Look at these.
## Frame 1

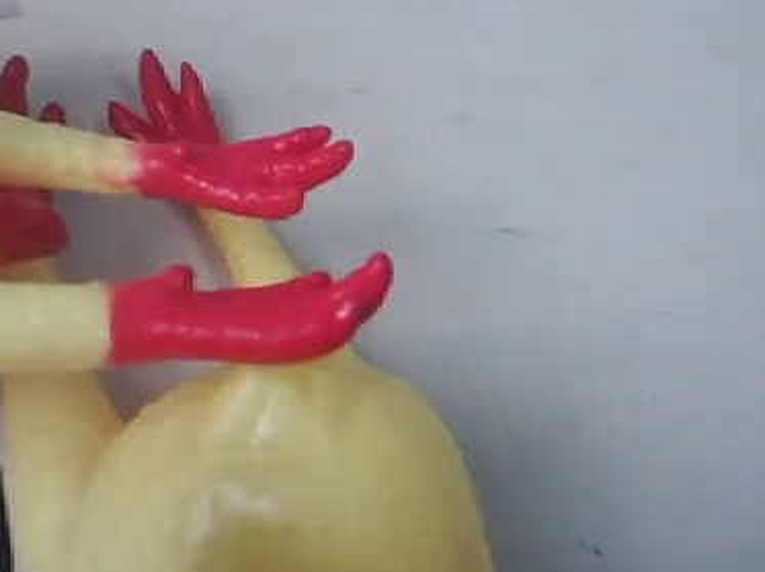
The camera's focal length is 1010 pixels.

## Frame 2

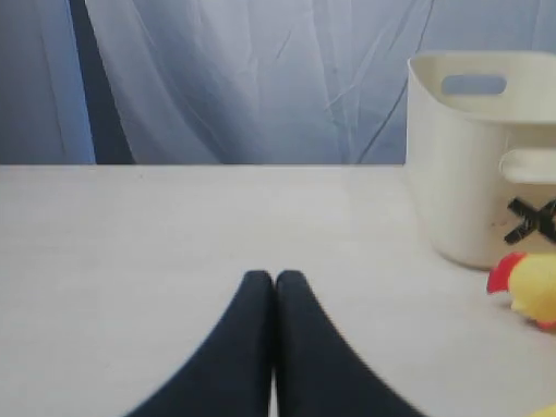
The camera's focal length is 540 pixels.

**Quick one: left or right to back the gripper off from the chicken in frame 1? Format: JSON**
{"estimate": "right"}

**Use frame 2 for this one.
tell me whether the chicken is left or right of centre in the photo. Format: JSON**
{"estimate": "right"}

